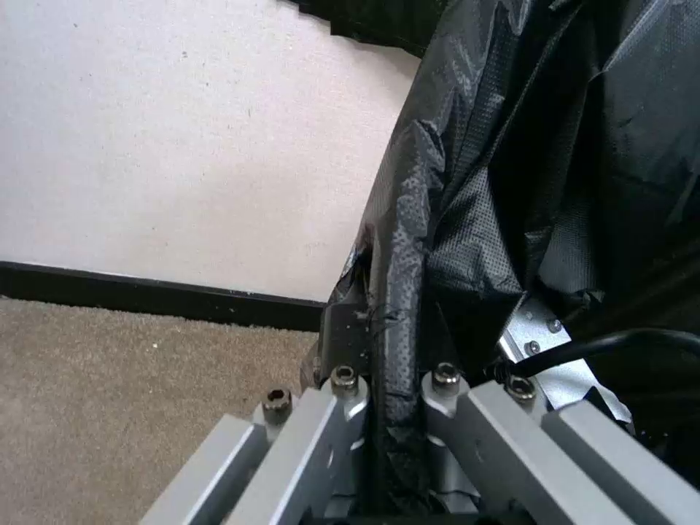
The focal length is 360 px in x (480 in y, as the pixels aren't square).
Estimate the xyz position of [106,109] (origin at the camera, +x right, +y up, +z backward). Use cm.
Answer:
(-29.3, 14.4, -43.0)

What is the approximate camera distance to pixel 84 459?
1.466 ft

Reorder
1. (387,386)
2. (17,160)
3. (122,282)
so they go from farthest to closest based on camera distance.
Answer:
(122,282)
(17,160)
(387,386)

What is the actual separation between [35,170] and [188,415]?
0.313 meters

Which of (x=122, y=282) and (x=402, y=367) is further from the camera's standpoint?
(x=122, y=282)

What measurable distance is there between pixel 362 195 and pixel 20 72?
16.67 inches

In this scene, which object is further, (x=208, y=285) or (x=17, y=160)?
(x=208, y=285)

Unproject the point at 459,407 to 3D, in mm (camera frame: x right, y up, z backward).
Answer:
(28, -27, -91)

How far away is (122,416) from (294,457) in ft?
1.718

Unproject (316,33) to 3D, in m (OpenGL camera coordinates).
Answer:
(-0.037, 0.205, -0.416)

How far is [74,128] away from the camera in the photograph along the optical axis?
436 millimetres

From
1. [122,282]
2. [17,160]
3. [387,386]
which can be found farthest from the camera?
[122,282]

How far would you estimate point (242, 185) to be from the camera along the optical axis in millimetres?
505

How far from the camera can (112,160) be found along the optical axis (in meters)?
0.462

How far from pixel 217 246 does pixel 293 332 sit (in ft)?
0.593

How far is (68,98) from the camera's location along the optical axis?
1.374 feet

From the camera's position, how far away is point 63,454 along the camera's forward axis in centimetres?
44.4

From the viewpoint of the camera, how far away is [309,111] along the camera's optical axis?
18.23 inches

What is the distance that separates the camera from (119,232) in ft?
1.691

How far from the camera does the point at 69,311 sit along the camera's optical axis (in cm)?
55.6

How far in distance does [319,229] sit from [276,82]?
0.178m

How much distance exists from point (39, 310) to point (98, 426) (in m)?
0.192

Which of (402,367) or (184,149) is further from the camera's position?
(184,149)
